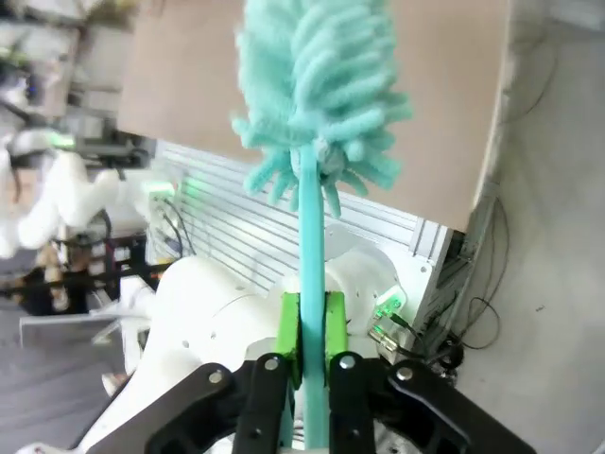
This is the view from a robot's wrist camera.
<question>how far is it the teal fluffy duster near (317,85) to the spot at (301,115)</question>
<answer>14mm.</answer>
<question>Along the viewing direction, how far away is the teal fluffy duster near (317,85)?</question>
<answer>131mm.</answer>
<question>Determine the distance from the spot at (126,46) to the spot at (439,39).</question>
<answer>3926mm.</answer>
